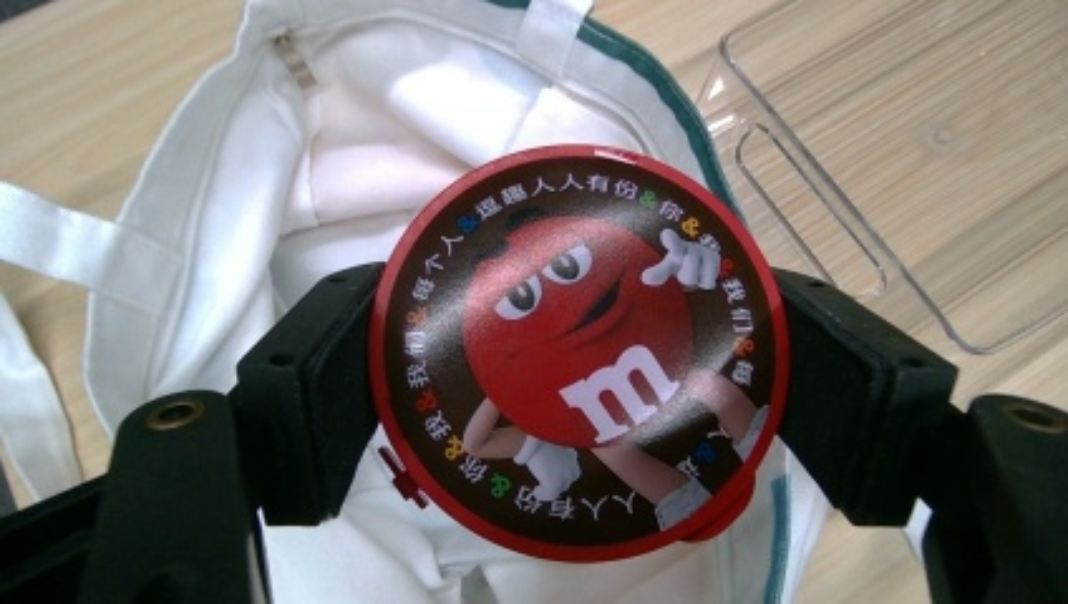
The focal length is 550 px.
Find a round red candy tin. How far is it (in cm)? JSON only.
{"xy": [580, 361], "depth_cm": 8.4}
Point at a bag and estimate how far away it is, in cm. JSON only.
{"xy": [371, 94], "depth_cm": 26.6}
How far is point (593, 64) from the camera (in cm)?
22.9
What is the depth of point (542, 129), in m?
0.245
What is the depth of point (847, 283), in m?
0.279
